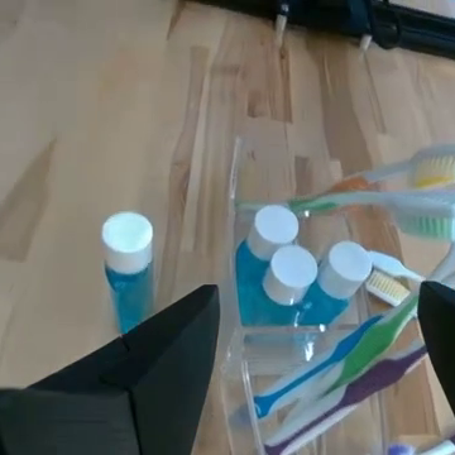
If this image were shown on a transparent display and viewed from its back, is the white cap at pixel x=125, y=228 to the left or right of the blue bottle at pixel x=274, y=228? right
Seen from the reverse side of a transparent slide of this photo, which side of the white cap at pixel x=125, y=228 is the blue bottle at pixel x=274, y=228 on: left or right? left
